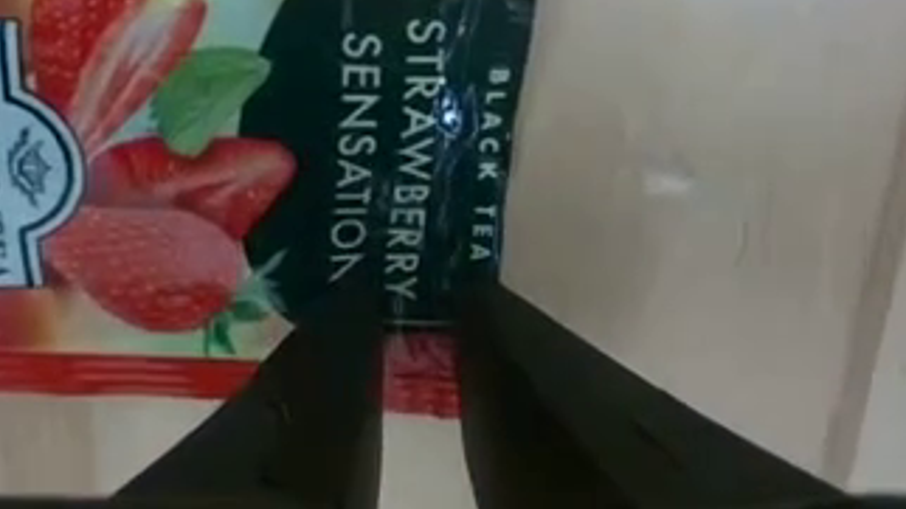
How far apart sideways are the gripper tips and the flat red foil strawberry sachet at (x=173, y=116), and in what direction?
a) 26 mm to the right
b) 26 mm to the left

b) 26 mm to the left

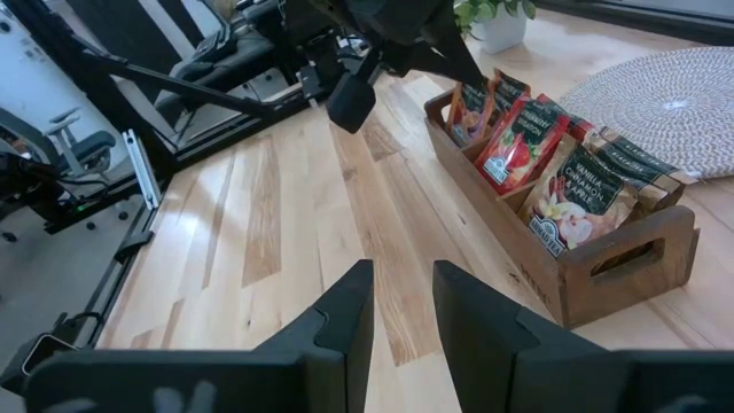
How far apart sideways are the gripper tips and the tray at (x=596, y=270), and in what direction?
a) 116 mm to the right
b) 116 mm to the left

a) 116 mm to the right

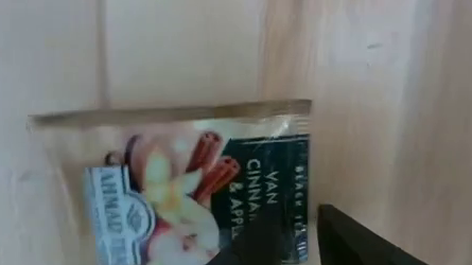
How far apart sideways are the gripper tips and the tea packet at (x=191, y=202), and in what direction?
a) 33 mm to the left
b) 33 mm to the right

a) 33 mm to the left

